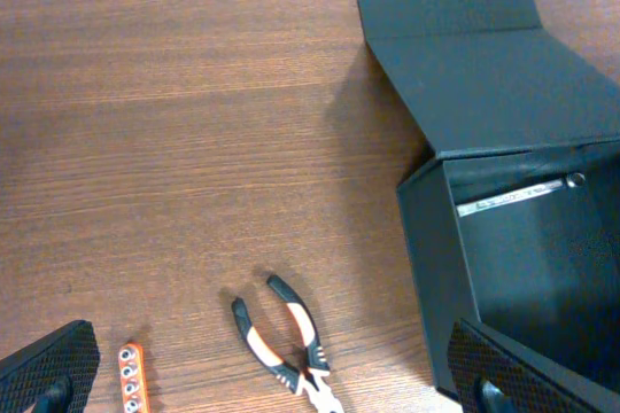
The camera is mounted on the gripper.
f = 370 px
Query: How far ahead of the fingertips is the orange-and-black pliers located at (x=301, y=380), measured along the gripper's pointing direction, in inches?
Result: 5.3 inches
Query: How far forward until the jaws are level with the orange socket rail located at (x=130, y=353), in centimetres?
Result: 14.3 centimetres
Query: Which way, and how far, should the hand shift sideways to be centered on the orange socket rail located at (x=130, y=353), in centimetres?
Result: left: 11.5 centimetres
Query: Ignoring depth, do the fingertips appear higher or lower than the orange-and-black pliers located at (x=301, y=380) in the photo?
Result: higher
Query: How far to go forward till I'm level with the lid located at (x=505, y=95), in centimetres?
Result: 26.9 centimetres
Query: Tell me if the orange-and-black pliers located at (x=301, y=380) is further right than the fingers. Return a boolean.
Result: true
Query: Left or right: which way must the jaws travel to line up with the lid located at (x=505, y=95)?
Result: right
